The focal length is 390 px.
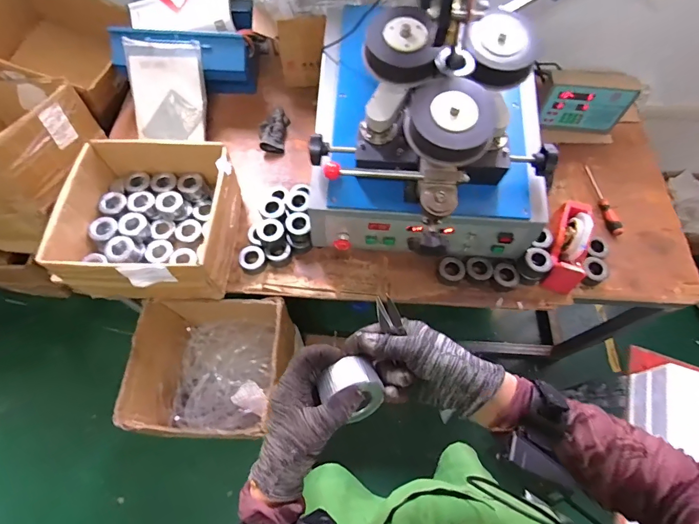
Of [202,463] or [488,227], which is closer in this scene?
[488,227]

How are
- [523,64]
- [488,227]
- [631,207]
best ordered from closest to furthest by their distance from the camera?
[523,64], [488,227], [631,207]

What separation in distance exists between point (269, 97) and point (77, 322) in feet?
3.851

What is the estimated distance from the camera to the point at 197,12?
102.2 cm

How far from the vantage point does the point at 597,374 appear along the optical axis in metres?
1.426

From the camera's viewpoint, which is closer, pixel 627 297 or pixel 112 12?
pixel 627 297

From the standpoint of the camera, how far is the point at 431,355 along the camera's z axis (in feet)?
1.218

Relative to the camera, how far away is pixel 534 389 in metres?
0.374

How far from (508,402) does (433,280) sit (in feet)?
1.872

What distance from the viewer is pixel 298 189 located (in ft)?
3.272

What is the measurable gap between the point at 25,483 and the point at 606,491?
183.9cm

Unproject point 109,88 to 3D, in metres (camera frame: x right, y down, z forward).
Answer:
(-0.663, -0.477, 1.067)

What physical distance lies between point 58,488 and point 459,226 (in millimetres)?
1661

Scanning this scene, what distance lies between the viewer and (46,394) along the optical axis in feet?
4.905

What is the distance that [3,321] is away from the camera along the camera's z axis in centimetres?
153.9

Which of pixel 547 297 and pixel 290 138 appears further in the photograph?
pixel 290 138

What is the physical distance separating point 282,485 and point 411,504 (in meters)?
0.206

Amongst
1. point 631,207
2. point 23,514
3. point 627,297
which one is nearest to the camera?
point 627,297

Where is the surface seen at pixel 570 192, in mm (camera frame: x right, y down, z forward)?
(593, -186, 1056)

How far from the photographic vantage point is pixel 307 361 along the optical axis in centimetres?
38.4

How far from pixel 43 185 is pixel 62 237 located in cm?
23.3

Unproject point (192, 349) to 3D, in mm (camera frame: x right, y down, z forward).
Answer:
(-424, 237, 1051)

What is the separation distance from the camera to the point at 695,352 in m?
1.543
